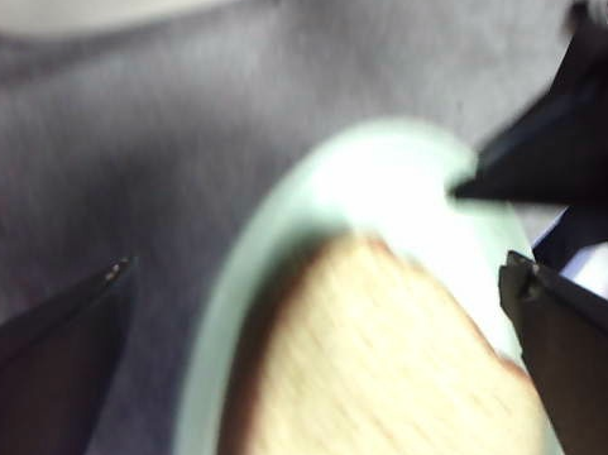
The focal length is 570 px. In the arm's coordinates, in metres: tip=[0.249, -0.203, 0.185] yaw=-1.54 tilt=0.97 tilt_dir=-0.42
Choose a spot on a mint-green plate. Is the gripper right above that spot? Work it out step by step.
Mint-green plate: at (462, 247)
Going straight down, the gripper lands at: (114, 365)
Offset right in the picture ~ 0.147 m
Offset up in the picture ~ 0.059 m
Picture right, in the arm's axes = (cos(yaw), sin(yaw)) = (cos(-1.54), sin(-1.54)) = (0.031, -1.000)
Picture up, in the arm's axes = (-sin(yaw), cos(yaw)) = (1.000, 0.031)
Move = offset right * picture right + offset up * picture up = 0.147 * (0.031, -1.000) + 0.059 * (1.000, 0.031) = (0.064, -0.145) m
New position = tip + move = (0.249, -0.203) + (0.064, -0.145) = (0.313, -0.348) m
Length of the move = sqrt(0.064**2 + (-0.145)**2) = 0.158 m
Lined up (within 0.02 m)? 0.158 >= 0.02, so no
